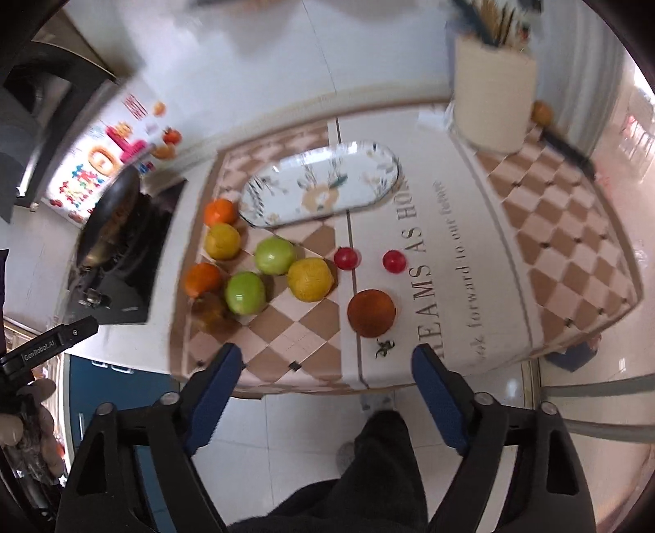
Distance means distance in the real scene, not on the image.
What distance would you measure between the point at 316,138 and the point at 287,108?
0.431 ft

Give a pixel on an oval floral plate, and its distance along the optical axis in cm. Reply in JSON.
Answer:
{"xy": [319, 190], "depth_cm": 40.8}

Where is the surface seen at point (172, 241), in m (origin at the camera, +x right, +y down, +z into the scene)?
(-0.345, -0.082, 0.490)

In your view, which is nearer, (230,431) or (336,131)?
(336,131)

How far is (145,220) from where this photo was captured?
48.0 cm

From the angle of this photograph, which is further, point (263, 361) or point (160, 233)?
point (160, 233)

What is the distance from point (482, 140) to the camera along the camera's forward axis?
1.105ft

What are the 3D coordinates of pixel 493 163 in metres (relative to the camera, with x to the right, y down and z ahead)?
(0.299, -0.204, 0.345)

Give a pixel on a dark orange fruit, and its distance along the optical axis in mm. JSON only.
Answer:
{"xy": [371, 313], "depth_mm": 272}

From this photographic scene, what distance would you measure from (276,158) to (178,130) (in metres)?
0.315

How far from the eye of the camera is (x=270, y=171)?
446mm

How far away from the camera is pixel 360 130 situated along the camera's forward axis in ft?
1.502

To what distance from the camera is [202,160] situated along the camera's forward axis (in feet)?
1.952

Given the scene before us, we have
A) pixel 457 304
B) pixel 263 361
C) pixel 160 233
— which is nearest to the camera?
pixel 457 304

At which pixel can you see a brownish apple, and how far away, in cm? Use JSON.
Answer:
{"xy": [210, 312], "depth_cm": 32.5}

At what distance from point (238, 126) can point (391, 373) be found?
63.3 centimetres

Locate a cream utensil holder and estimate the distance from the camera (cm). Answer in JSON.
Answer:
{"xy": [493, 103], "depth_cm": 26.2}

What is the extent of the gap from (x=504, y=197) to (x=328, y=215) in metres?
0.294

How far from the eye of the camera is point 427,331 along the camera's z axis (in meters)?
0.284

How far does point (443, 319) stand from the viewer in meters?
0.284

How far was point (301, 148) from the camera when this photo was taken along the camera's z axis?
1.578ft

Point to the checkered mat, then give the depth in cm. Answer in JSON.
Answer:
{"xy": [311, 332], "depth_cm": 32.5}
